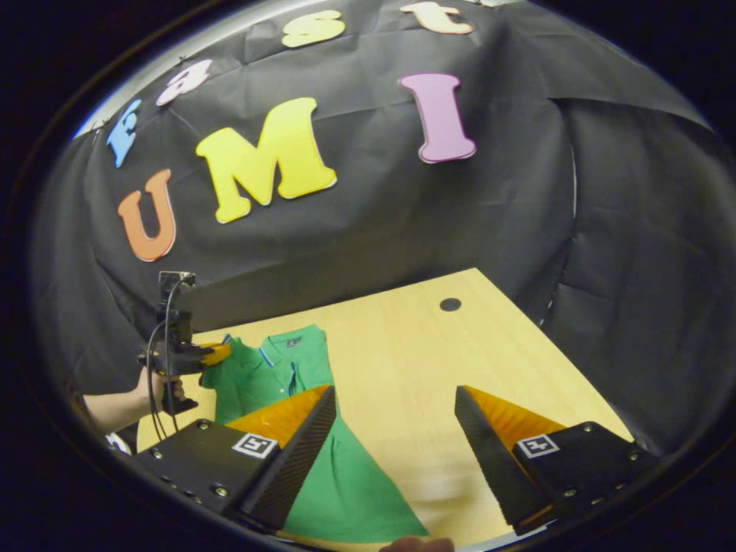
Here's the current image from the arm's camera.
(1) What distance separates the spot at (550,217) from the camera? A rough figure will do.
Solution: The spot at (550,217) sits about 60 centimeters away.
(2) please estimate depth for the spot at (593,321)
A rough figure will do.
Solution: Approximately 53 centimeters.
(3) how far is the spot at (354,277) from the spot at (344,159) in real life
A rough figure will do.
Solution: That's roughly 36 centimeters.
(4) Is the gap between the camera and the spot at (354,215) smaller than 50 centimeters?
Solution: No.
